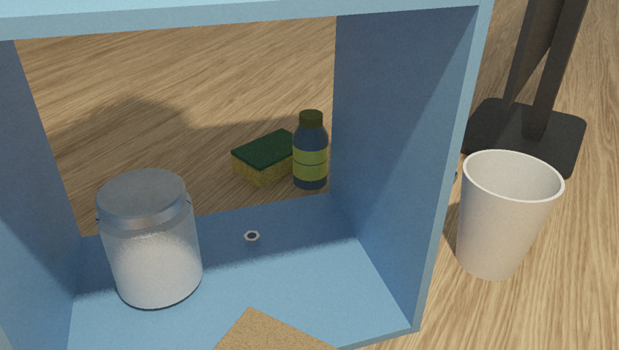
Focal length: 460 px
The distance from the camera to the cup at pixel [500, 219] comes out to 17 inches.
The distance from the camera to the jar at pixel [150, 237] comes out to 15 inches.
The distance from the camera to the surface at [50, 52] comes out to 41 inches.
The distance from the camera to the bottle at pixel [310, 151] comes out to 22 inches.
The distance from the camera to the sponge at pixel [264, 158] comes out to 24 inches.
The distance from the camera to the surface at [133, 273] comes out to 16 inches.
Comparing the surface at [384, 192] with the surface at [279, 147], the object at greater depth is the surface at [279, 147].
